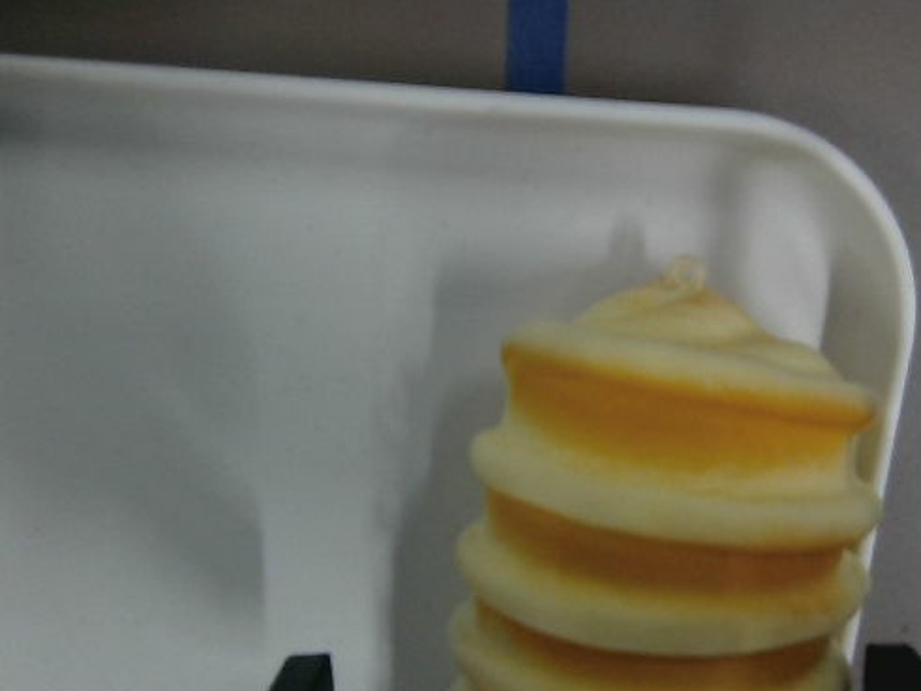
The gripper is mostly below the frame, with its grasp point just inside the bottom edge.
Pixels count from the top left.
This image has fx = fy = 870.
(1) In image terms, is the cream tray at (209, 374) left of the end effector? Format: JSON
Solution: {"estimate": true}
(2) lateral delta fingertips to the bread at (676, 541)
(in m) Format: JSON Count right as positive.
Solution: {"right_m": 0.008}
